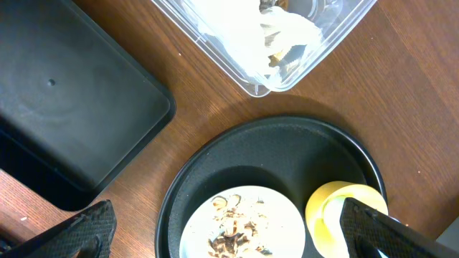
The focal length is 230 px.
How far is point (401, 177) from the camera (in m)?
0.398
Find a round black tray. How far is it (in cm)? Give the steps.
Location: (287, 154)
Edges: (162, 204), (363, 148)
Apparent size = sqrt((363 - 162)**2 + (204 - 148)**2) = 209 px
Actual size ~ 30.6 cm
Distance = focal length * actual size / apparent size = 230 * 30.6 / 209 = 33.7 cm
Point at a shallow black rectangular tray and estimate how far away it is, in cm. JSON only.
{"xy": [87, 107], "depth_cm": 29.1}
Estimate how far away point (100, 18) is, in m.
0.282
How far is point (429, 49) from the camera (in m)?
0.372
